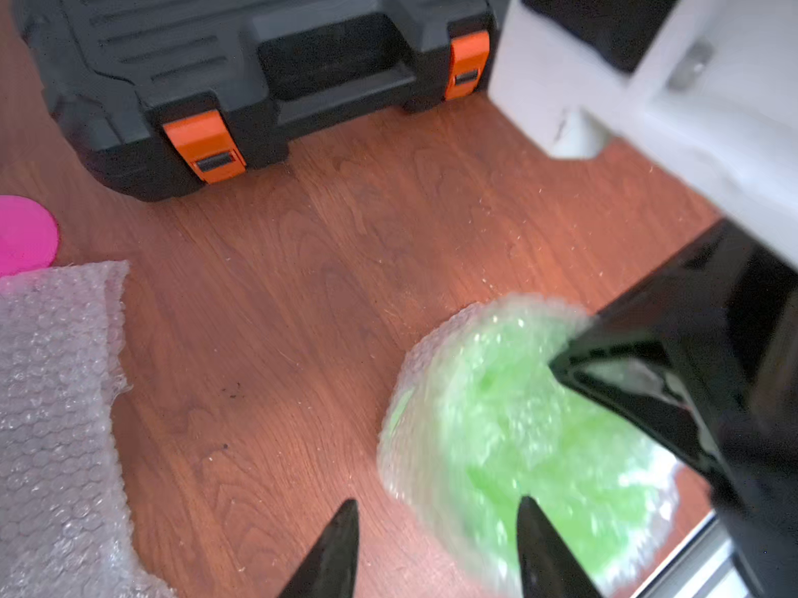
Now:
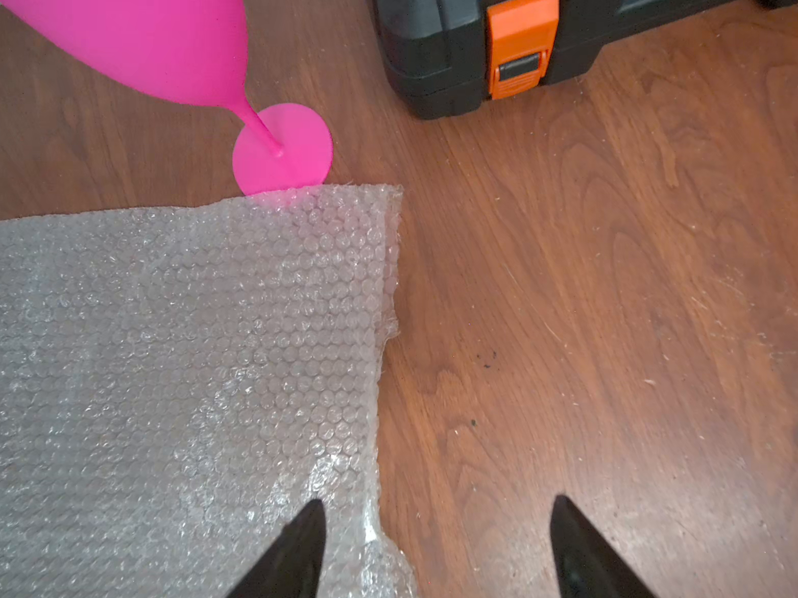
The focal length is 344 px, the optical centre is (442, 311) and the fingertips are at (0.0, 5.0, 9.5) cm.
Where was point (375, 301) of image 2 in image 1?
[101, 364]
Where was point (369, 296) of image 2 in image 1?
[96, 360]
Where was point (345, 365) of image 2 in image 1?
[84, 428]
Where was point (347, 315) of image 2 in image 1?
[78, 382]
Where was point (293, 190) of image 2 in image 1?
[8, 277]
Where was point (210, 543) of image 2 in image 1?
out of view
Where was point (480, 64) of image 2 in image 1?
[174, 162]
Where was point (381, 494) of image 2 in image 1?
[138, 536]
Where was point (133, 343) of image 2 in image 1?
out of view
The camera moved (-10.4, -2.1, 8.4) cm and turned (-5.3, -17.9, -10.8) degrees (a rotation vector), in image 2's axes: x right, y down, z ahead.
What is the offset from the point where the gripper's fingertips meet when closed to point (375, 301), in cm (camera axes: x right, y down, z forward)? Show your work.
In image 1: (101, 364)
Lens distortion: small
With the camera's turn undone = (101, 364) rotated by (5.3, 17.9, 10.8) degrees = (268, 282)
Shift in x = 268 - 375 = -107 px
Pixels from centre = 268 - 442 = -174 px
Depth = (focal length * move right - pixels from centre * move ahead) / shift = (344 * (-10.4) - (-174) * 8.4) / (-107) = (-3577.6 - (-1461.6)) / (-107) = -2116 / (-107) = 19.8 cm
Right of the camera = (x - centre x) * depth / focal length = (375 - 442) * 19.8 / 344 = -3.9 cm
Down from the camera = (y - centre y) * depth / focal length = (301 - 311) * 19.8 / 344 = -0.6 cm
From the fingertips = (right, down, depth) - fingertips = (-3.9, -0.6, 19.8) - (0.0, 5.0, 9.5) = (-3.9, -5.6, 10.3) cm
Between the fingers? no
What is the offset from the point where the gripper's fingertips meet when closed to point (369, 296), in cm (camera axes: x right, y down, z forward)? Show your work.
In image 1: (96, 360)
Lens distortion: small
With the camera's turn undone = (96, 360) rotated by (5.3, 17.9, 10.8) degrees = (265, 278)
Shift in x = 265 - 369 = -104 px
Pixels from centre = 265 - 442 = -177 px
Depth = (focal length * move right - pixels from centre * move ahead) / shift = (344 * (-10.4) - (-177) * 8.4) / (-104) = (-3577.6 - (-1486.8)) / (-104) = -2090.8 / (-104) = 20.1 cm
Right of the camera = (x - centre x) * depth / focal length = (369 - 442) * 20.1 / 344 = -4.3 cm
Down from the camera = (y - centre y) * depth / focal length = (296 - 311) * 20.1 / 344 = -0.9 cm
From the fingertips = (right, down, depth) - fingertips = (-4.3, -0.9, 20.1) - (0.0, 5.0, 9.5) = (-4.3, -5.9, 10.6) cm
Between the fingers? no
